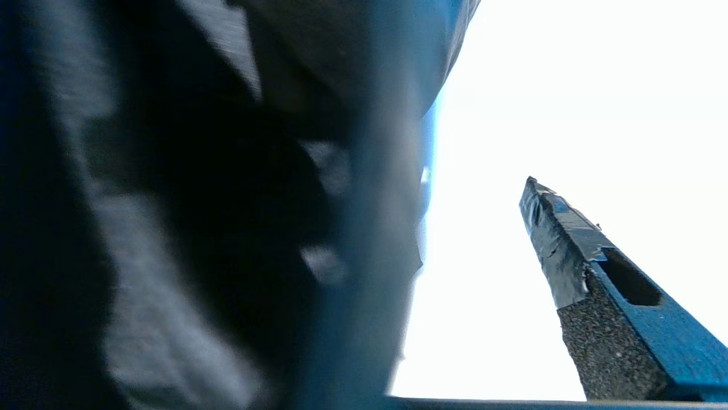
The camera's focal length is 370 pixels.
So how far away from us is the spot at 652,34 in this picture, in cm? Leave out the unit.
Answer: 47.8
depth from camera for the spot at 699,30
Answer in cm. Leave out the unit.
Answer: 47.2
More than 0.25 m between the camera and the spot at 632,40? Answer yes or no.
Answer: Yes
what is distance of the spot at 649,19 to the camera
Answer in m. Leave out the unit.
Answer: 0.478
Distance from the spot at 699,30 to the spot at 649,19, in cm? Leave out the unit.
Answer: 6.3
